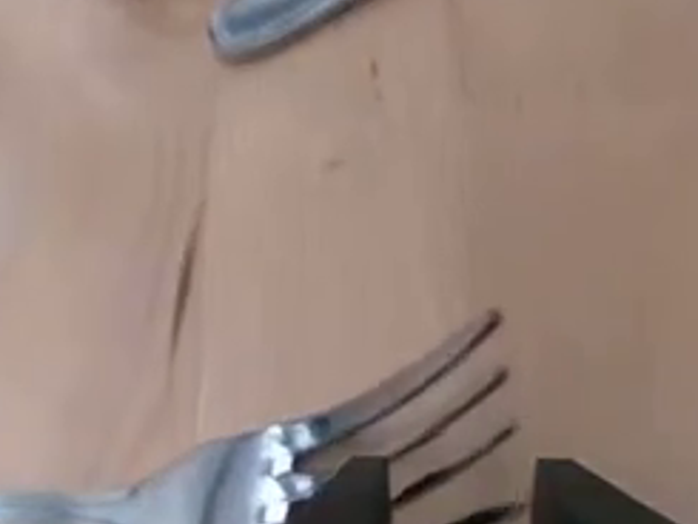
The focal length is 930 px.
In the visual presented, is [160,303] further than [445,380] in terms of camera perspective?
Yes

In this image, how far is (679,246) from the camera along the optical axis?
0.432ft

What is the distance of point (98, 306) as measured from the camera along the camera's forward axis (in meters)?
0.172

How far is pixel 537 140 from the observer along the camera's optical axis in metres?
0.152

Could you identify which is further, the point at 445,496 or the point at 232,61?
the point at 232,61

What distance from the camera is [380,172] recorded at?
162 millimetres

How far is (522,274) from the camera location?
0.457 ft

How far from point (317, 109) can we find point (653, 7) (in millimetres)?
62

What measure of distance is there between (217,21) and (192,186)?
0.043 metres

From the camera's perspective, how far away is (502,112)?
159mm

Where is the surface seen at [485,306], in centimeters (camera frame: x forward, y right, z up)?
(13.9, 2.1, -0.7)

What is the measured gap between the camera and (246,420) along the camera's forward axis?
0.145 metres

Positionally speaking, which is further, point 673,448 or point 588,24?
point 588,24

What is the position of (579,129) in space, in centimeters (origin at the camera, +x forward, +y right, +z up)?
(15.0, 3.7, 2.1)

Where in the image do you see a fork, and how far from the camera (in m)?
[7,519], 0.150 m

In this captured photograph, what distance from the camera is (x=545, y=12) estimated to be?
0.168m
